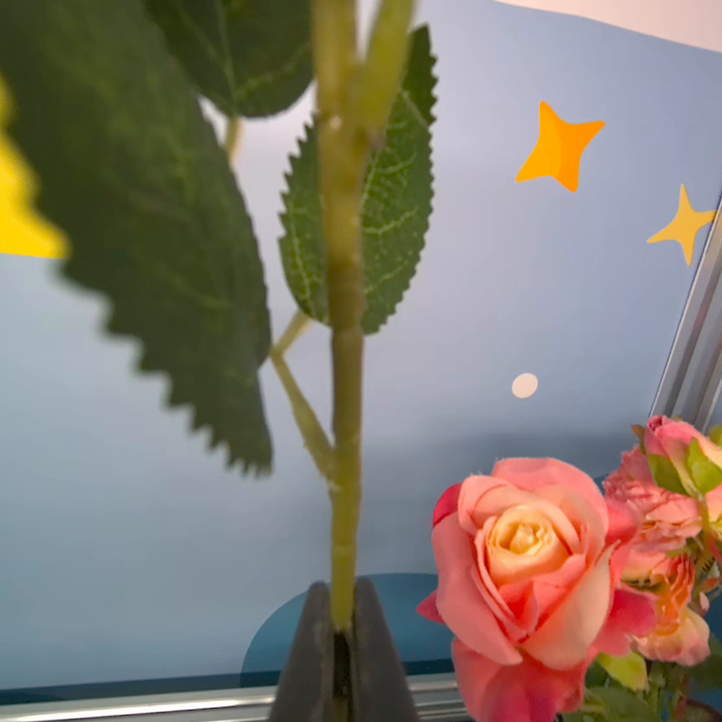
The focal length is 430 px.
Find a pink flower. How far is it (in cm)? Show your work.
Location: (528, 535)
Opposite edges: (454, 664), (603, 499)
Size in the image = sqrt((603 - 454)^2 + (664 - 499)^2) = 222 px
Actual size: about 8.1 cm
Depth = focal length * actual size / size in the image = 430 * 8.1 / 222 = 15.7 cm
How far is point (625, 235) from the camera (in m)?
0.383
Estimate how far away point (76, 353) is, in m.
0.355
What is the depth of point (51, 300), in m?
0.339
